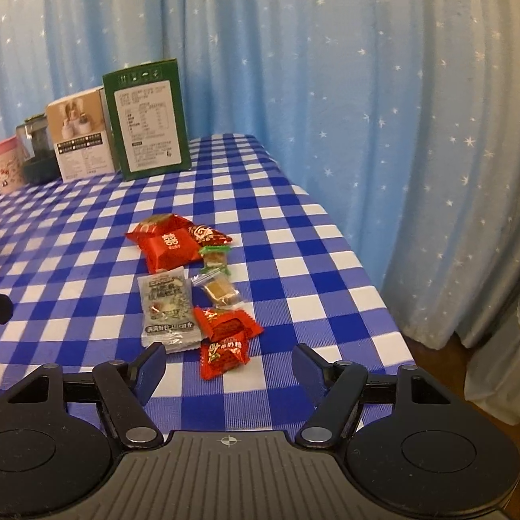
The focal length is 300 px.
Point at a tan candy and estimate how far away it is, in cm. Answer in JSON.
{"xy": [217, 290], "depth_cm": 24.8}
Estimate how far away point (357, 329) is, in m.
0.215
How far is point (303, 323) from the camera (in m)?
0.227
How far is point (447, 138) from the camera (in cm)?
58.1
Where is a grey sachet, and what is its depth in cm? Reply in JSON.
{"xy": [167, 312], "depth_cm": 22.1}
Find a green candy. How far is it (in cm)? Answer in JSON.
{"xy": [215, 258], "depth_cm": 28.1}
